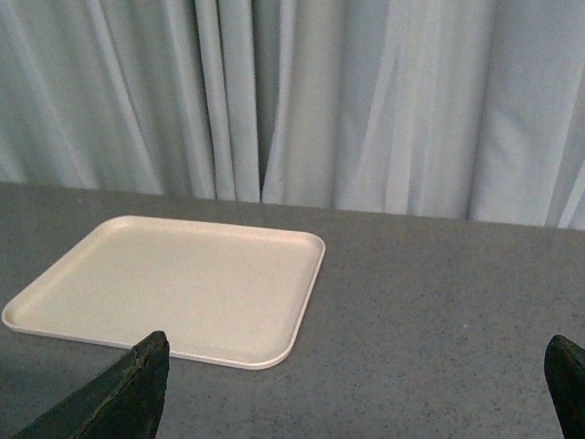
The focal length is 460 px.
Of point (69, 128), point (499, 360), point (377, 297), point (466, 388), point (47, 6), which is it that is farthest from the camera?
point (69, 128)

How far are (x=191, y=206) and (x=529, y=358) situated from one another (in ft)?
1.641

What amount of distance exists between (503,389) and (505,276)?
172 millimetres

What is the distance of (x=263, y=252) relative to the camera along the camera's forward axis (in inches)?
22.74

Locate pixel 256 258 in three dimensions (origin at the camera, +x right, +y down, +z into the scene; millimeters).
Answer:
(-44, 49, 562)

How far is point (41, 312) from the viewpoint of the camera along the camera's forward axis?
0.491 meters

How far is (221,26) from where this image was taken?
1.899 ft

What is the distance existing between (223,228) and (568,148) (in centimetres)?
43.9

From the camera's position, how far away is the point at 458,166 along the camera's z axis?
603 mm

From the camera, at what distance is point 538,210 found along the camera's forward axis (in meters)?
0.569

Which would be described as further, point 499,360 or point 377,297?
point 377,297

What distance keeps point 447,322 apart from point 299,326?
14.8 centimetres

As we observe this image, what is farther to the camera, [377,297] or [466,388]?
[377,297]

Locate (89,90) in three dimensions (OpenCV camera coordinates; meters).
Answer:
(-0.294, -0.186, 0.688)

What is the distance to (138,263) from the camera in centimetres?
56.8

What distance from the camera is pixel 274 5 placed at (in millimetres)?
546

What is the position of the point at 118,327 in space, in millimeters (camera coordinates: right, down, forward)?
(-176, 110, 465)

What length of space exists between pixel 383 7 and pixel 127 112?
38.2 cm

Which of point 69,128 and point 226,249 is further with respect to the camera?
point 69,128

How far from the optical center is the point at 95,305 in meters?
0.499

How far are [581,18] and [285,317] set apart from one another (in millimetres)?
415

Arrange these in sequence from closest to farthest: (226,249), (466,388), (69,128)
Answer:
(466,388), (226,249), (69,128)

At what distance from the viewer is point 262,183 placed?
0.699 m
